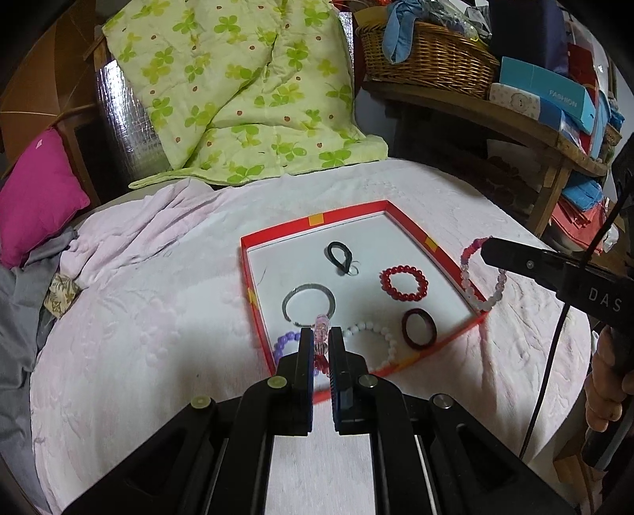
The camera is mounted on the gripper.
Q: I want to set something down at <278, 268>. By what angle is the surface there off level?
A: 1 degree
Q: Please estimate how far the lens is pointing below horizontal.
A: 42 degrees
